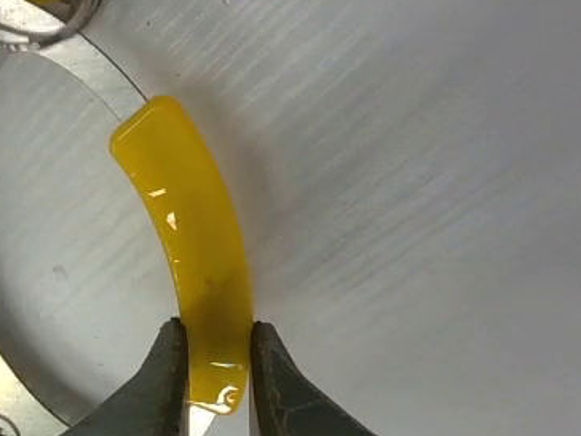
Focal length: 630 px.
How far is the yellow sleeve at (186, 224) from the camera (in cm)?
14.4
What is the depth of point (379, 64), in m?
0.129
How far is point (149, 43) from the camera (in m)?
0.128
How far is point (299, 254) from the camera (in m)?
0.153
